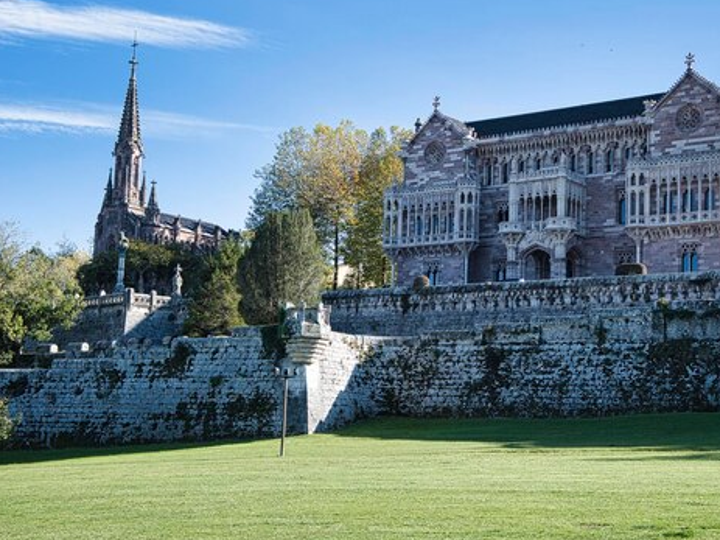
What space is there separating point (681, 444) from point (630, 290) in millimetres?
18458

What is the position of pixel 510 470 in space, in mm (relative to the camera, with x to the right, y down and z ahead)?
(3105, 4128, 24234)

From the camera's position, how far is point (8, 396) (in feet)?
157

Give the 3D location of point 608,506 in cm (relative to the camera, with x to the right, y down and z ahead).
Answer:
(364, 345, 1717)

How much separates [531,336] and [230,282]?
33.0m

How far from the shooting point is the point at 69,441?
45.9 m

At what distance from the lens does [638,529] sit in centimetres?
1521

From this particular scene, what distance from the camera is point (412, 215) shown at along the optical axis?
248 ft

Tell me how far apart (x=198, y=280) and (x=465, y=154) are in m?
19.8

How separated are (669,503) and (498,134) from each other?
59.2 metres

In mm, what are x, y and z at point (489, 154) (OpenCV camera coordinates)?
(8226, -7335, 74799)

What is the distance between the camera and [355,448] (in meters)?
34.4

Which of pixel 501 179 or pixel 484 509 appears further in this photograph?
pixel 501 179

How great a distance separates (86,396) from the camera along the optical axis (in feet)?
152

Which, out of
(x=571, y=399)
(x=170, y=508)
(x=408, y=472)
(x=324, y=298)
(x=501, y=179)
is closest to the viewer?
(x=170, y=508)

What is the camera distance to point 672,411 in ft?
126

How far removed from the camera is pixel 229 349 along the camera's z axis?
4353 cm

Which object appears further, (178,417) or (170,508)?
(178,417)

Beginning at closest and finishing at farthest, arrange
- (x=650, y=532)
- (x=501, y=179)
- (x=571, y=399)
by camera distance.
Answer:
(x=650, y=532) < (x=571, y=399) < (x=501, y=179)

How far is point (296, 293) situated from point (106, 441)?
67.7 feet

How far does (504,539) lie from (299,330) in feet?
86.0

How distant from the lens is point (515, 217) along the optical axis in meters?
70.7
